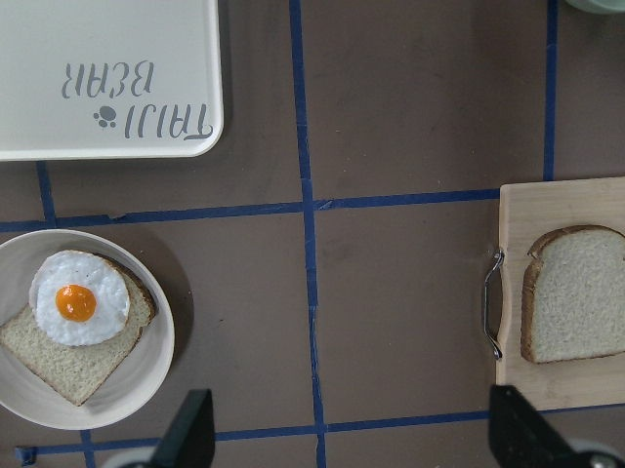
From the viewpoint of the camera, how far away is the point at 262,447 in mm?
484

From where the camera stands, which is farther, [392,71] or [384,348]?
[384,348]

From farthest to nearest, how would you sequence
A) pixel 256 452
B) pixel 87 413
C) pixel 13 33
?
pixel 256 452
pixel 87 413
pixel 13 33

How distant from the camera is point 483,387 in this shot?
48.4 cm

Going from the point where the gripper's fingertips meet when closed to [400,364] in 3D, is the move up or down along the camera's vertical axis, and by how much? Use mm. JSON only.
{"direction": "down", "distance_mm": 80}

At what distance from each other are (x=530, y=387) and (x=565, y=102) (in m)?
0.290

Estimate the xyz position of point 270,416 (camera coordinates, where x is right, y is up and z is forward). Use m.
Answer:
(-0.051, -0.197, 0.478)

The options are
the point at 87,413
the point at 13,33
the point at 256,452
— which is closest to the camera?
the point at 13,33

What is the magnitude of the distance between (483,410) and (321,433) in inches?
6.98

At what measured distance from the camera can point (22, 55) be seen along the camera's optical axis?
0.401 m

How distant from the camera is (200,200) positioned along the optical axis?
1.421ft

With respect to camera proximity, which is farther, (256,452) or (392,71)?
(256,452)

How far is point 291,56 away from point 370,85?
0.078 metres

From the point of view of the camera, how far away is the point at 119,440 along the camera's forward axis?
47.6cm

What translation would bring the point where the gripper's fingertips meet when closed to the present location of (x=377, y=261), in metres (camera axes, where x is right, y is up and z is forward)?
(0.049, 0.029, 0.293)

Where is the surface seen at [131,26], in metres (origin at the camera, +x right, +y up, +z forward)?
(-0.167, 0.183, 0.401)

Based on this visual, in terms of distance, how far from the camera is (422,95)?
42.5cm

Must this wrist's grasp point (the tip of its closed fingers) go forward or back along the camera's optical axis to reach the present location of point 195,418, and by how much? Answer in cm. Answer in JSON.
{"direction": "back", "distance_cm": 3.4}

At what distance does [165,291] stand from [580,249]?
408mm

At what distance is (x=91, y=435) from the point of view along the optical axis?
474 millimetres

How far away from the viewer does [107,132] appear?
1.366ft

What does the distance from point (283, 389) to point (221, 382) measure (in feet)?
0.214

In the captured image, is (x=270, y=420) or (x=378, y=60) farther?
(x=270, y=420)

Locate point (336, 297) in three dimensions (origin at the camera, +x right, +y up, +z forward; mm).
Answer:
(18, -68, 457)

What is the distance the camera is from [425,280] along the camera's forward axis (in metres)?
0.458

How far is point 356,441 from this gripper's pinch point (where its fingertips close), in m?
0.370
